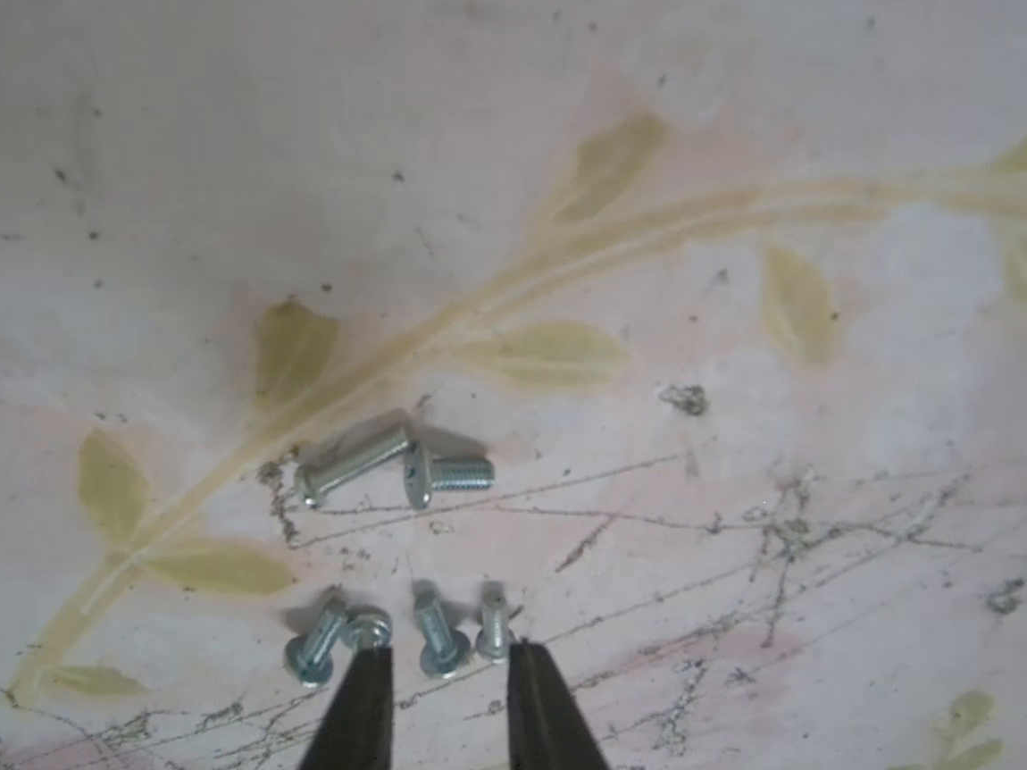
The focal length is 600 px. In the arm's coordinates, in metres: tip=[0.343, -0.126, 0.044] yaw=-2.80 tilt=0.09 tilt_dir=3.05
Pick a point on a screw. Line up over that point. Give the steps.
Screw: at (388, 442)
Where the gripper would land: (440, 526)
Error right in the image ~ -0.009 m
Error up in the image ~ 0.022 m
Image right, in the arm's axes = (cos(yaw), sin(yaw)) = (cos(-2.80), sin(-2.80)) = (-0.942, -0.335)
Image up, in the arm's axes = (-sin(yaw), cos(yaw)) = (0.335, -0.942)
Move = error right * image right + error up * image up = -0.009 * (-0.942, -0.335) + 0.022 * (0.335, -0.942) = (0.016, -0.018) m
Target = tip + move = (0.343, -0.126) + (0.016, -0.018) = (0.359, -0.144) m
Distance to move = sqrt(0.016**2 + (-0.018)**2) = 0.024 m
Already lined up (within 0.02 m)? 0.024 >= 0.02, so no
